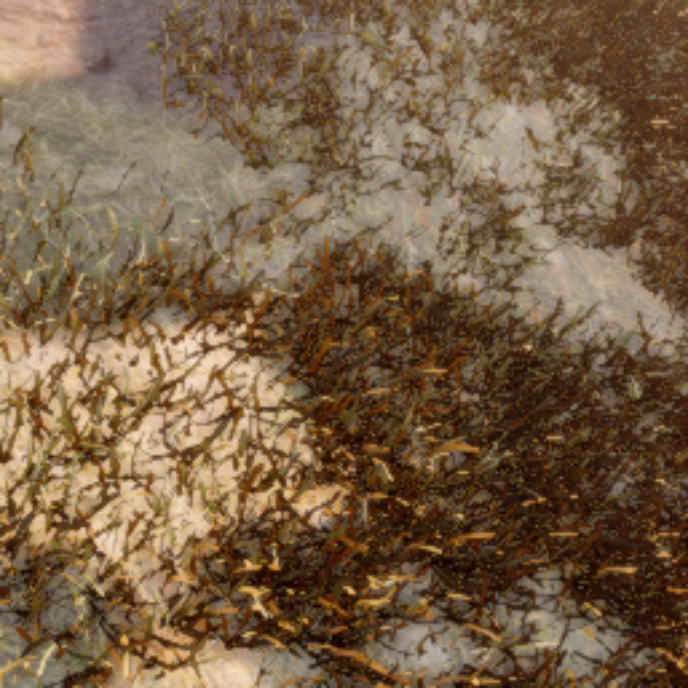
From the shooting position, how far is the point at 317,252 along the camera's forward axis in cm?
632

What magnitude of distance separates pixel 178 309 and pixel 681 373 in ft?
14.9

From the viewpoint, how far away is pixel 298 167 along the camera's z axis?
7.32 meters

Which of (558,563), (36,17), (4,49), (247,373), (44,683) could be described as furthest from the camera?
(36,17)

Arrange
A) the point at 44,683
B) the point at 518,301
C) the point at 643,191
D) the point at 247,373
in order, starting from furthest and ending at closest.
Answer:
the point at 643,191
the point at 518,301
the point at 247,373
the point at 44,683

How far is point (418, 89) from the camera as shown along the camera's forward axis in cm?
897

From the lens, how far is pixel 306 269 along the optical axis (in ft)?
21.7

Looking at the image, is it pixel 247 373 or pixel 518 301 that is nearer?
pixel 247 373

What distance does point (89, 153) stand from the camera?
20.5 ft

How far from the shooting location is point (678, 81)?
474 inches

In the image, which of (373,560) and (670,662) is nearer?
(373,560)

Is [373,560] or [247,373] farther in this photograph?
[247,373]

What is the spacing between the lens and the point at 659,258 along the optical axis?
10.4m

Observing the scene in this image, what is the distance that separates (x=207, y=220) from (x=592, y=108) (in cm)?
514

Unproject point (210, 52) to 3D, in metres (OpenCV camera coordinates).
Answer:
(-1.16, -2.33, 7.45)

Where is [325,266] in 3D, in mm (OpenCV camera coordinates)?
(-187, -517, 6464)

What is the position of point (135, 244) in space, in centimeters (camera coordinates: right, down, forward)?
(-136, -62, 554)

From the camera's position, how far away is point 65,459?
4.26 meters

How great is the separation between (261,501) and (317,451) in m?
0.55

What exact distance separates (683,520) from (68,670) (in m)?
5.77

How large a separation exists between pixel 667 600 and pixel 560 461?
1.35m

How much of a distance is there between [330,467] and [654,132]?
24.3 ft

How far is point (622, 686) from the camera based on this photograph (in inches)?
250
